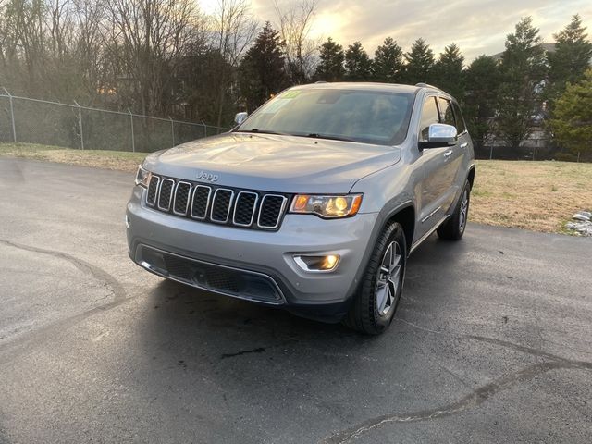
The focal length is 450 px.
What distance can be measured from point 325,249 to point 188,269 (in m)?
0.92

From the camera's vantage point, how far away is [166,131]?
79.8 feet

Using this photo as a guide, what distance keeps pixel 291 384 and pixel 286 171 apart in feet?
4.20

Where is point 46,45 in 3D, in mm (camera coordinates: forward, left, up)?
(24453, 13573, 9594)

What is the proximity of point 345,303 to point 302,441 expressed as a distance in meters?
0.87

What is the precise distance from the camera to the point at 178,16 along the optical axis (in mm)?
28031

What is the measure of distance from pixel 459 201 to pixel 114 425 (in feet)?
15.5

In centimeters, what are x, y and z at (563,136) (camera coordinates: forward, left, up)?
(4222, -2517, 804)

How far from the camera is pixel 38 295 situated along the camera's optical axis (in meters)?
3.62

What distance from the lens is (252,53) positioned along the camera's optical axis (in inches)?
1435

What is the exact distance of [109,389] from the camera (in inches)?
98.7

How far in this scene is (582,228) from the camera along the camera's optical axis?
6910 millimetres

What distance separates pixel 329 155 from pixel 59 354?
219 cm

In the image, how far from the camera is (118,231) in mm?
5551

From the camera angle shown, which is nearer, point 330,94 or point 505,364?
point 505,364

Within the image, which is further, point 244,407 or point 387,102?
point 387,102

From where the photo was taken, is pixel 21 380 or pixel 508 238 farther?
pixel 508 238

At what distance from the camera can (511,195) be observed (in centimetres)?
991

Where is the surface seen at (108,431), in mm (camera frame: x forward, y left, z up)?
(2186, 911, -1020)

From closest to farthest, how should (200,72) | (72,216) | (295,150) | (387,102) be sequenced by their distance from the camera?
(295,150)
(387,102)
(72,216)
(200,72)

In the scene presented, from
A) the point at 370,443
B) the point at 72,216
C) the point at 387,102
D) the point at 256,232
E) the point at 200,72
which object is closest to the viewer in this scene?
the point at 370,443

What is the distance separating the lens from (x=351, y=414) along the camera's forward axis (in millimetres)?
2398

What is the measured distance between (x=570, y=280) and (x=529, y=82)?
53319mm
